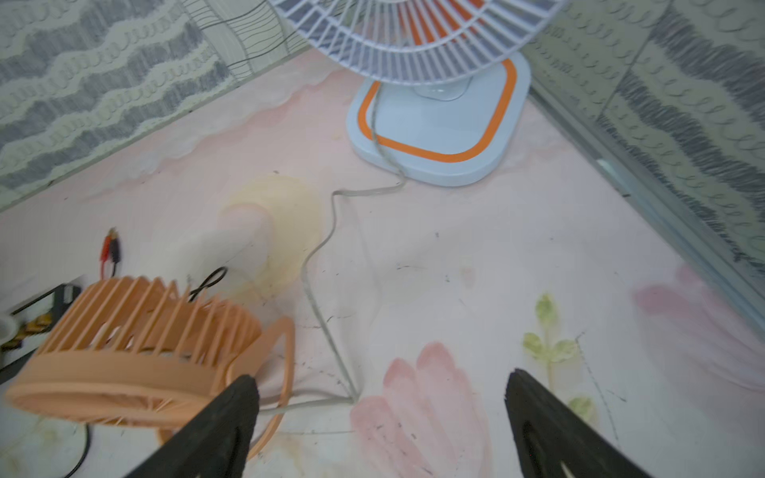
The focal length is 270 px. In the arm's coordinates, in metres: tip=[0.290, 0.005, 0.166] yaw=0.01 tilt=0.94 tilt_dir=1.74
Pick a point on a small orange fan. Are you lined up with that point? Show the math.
Small orange fan: at (137, 352)
Spot straight below the gripper: (415, 380)
Error right in the picture ≈ -0.155 m
Error up in the picture ≈ 0.013 m
Picture right, in the arm's axes = (cos(yaw), sin(yaw)) = (cos(0.01), sin(0.01)) = (1.000, 0.010)
Picture up, in the arm's axes = (-sin(yaw), cos(yaw)) = (-0.010, 1.000)
Move = error right × picture right + error up × picture up = -0.155 × (1.000, 0.010) + 0.013 × (-0.010, 1.000) = (-0.155, 0.011) m
New position = tip + move = (0.290, 0.005) + (-0.155, 0.011) = (0.135, 0.016) m
Distance to move = √((-0.155)² + 0.011²) = 0.155 m
Lined up (within 0.02 m)? 0.155 ≥ 0.02, so no
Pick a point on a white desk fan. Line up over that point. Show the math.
White desk fan: at (438, 124)
Spot straight below the gripper: (415, 380)
Error right in the picture ≈ 0.039 m
Error up in the picture ≈ 0.238 m
Picture right, in the arm's axes = (cos(yaw), sin(yaw)) = (cos(0.01), sin(0.01)) = (1.000, 0.010)
Picture up, in the arm's axes = (-sin(yaw), cos(yaw)) = (-0.010, 1.000)
Move = error right × picture right + error up × picture up = 0.039 × (1.000, 0.010) + 0.238 × (-0.010, 1.000) = (0.037, 0.238) m
New position = tip + move = (0.290, 0.005) + (0.037, 0.238) = (0.327, 0.243) m
Distance to move = √(0.037² + 0.238²) = 0.241 m
Lined up to begin with (within 0.02 m)? 0.241 ≥ 0.02, so no
